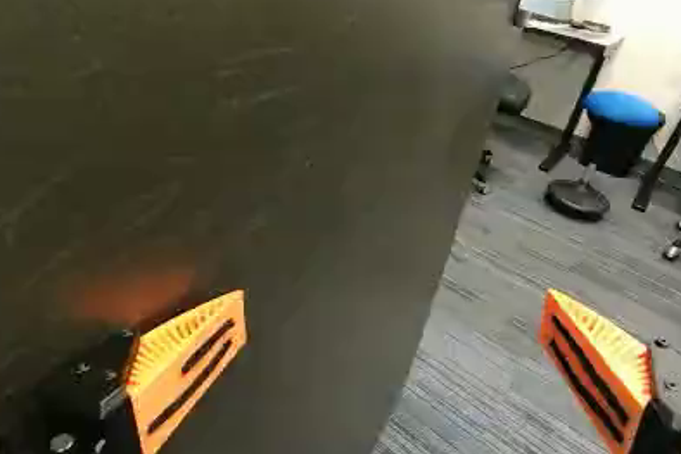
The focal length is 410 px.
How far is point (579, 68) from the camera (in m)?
2.715
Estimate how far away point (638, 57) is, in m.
2.512
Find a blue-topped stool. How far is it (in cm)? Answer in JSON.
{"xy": [624, 121], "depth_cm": 177.2}
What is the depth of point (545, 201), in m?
2.181
